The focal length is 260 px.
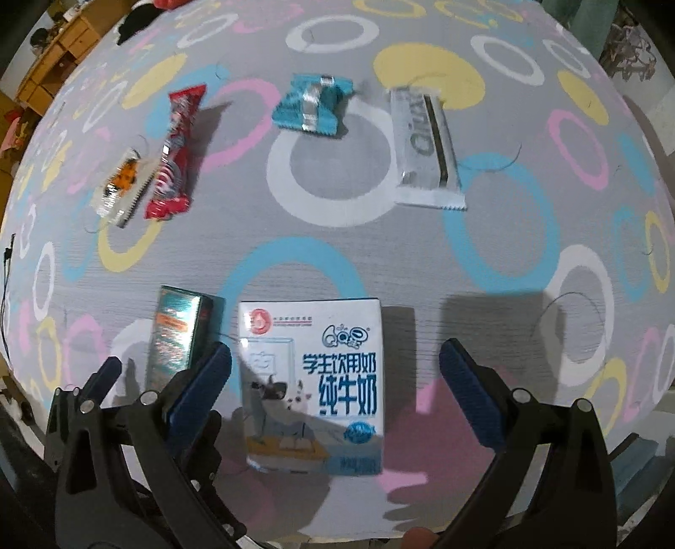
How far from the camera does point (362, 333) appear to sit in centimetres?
10.5

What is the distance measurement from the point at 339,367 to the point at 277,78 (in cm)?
24.2

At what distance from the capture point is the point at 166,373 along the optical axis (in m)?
0.126

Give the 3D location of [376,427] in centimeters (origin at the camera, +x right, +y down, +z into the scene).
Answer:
(1.7, 6.6, 9.6)

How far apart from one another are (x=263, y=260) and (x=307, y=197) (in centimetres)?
4.9

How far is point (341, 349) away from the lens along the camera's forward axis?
0.341 feet

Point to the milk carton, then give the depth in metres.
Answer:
(314, 384), 0.101 metres

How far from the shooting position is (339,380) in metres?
0.102

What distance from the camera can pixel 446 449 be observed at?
0.124 m

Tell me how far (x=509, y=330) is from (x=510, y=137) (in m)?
0.157

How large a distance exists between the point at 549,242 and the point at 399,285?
0.124 m

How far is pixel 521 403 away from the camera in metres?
0.059

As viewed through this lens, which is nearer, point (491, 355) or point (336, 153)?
point (491, 355)

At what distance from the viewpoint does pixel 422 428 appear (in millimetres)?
129

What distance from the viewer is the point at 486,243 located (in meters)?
0.148

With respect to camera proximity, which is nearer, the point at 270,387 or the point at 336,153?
the point at 270,387

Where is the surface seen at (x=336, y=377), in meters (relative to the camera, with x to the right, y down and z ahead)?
(0.000, 0.044, 0.102)

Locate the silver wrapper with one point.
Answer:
(426, 148)

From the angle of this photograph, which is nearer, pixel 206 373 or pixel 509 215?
pixel 206 373
